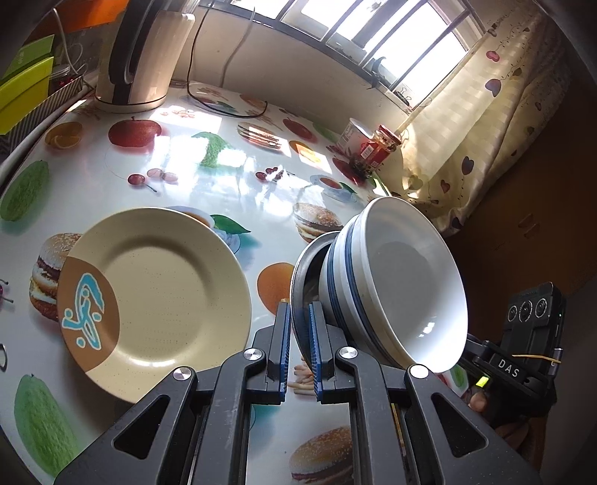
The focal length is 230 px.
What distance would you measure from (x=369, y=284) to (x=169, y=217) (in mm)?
161

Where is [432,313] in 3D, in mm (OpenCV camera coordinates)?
(101, 47, 144)

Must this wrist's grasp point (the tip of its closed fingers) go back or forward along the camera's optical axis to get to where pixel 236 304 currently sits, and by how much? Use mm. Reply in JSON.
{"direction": "forward", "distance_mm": 33}

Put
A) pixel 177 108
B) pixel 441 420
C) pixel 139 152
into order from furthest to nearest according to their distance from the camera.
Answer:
pixel 177 108 > pixel 139 152 > pixel 441 420

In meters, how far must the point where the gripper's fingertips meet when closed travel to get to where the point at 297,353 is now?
0.093

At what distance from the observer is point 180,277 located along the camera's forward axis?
15.8 centimetres

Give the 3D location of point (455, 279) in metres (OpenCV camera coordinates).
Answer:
(0.121, 0.023, 0.143)

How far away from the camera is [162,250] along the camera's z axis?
159 mm

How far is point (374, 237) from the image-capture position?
0.486ft

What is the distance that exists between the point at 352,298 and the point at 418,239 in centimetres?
9.4

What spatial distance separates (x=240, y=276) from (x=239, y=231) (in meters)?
0.081

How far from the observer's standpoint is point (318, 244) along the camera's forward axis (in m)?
0.140

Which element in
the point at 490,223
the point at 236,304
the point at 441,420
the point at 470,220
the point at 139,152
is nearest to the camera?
the point at 441,420

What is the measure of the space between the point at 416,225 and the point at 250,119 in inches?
16.02

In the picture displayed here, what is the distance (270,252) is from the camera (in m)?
0.250

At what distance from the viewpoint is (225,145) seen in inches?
12.40

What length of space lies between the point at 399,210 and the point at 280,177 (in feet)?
0.779

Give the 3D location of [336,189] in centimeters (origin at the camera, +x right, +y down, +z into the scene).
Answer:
(7.5, -11.5, 41.8)

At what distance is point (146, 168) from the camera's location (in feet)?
0.707

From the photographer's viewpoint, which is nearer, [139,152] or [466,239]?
[139,152]

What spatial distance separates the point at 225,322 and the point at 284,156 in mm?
324

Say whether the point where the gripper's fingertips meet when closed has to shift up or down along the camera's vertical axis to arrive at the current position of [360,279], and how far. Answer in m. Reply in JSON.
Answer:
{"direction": "up", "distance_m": 0.023}

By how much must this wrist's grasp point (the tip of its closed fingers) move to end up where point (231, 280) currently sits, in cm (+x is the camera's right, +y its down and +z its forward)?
(-5.1, -1.1, 4.1)

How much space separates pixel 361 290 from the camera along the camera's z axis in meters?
0.090

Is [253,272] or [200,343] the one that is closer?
[200,343]

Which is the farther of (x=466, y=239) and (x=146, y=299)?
(x=466, y=239)

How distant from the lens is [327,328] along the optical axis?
9.5 centimetres
